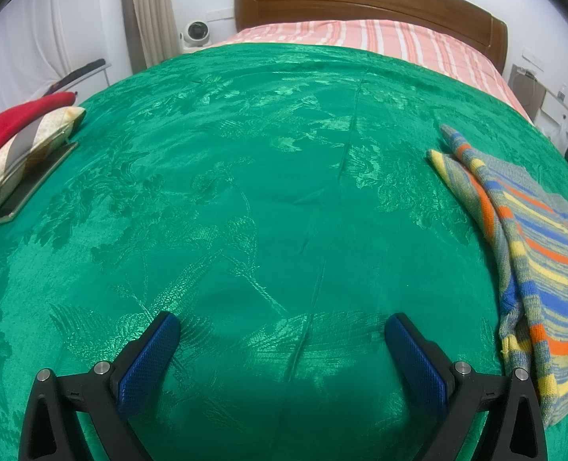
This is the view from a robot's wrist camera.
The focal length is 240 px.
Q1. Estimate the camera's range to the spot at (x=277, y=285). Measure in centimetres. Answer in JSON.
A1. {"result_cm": 10.4}

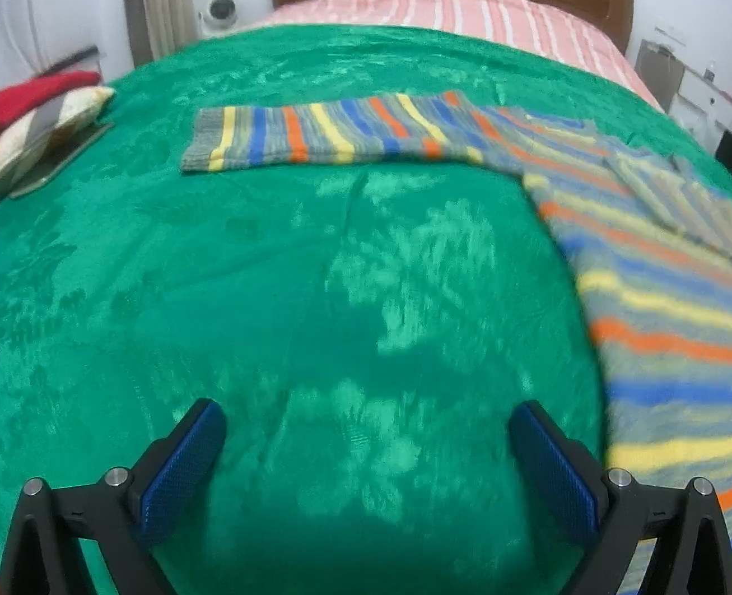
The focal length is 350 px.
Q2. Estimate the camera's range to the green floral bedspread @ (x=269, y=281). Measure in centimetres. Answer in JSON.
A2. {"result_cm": 14.0}

